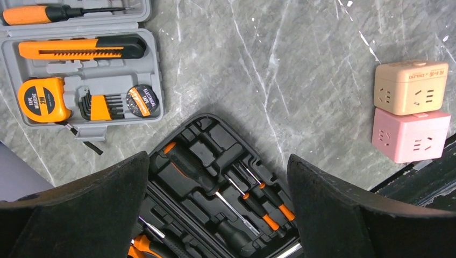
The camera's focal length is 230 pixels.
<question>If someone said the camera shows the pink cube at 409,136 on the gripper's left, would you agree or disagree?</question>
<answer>Disagree.</answer>
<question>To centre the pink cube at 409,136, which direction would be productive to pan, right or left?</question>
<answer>Right.</answer>
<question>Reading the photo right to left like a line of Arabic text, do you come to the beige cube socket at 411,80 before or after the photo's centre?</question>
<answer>Before.</answer>
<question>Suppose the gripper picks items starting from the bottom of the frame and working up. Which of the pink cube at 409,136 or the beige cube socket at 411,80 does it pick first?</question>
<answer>The pink cube.</answer>
